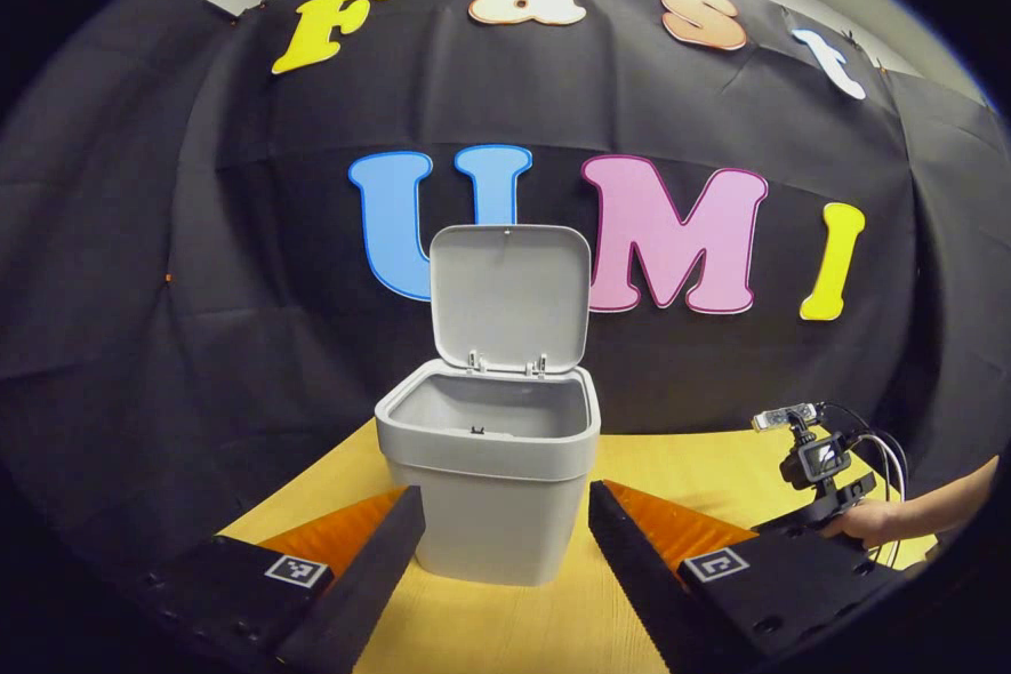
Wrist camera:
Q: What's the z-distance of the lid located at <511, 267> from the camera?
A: Around 443 mm.
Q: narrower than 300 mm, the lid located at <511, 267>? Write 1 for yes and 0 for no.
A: 1
